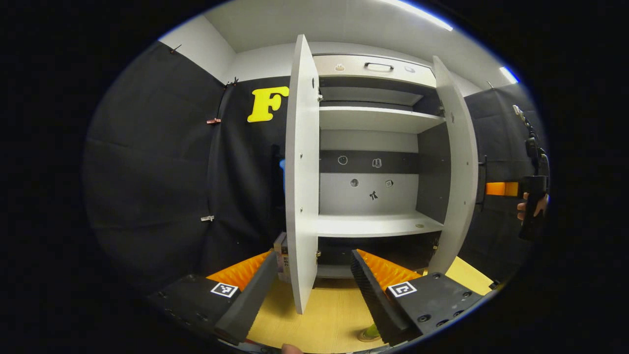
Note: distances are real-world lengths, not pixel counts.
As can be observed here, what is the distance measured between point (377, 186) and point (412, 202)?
0.747 ft

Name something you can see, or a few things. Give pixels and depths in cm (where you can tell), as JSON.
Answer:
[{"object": "small box", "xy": [281, 255], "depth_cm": 59.5}, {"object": "wooden tabletop", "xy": [329, 315]}, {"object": "cabinet", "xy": [376, 147], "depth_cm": 72.1}]

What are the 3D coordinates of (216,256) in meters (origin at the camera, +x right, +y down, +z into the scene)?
(-0.704, 0.640, 0.854)

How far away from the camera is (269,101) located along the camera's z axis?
3.154ft

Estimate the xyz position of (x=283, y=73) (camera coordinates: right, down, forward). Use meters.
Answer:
(-0.241, -0.949, 0.968)

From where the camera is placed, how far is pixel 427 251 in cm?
46.6

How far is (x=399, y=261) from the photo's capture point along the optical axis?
519 millimetres

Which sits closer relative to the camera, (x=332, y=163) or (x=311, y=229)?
(x=311, y=229)

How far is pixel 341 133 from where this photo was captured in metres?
0.742

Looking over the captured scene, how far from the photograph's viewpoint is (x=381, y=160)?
0.720 meters

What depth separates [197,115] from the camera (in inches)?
28.35

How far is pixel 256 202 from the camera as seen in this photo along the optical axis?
969 mm

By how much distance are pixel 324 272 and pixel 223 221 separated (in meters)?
0.796

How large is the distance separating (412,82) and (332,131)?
474mm

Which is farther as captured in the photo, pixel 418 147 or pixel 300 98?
pixel 418 147

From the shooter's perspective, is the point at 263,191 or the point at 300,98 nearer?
the point at 300,98

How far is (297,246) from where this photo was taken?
23.7cm

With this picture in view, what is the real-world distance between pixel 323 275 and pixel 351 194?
1.454 feet
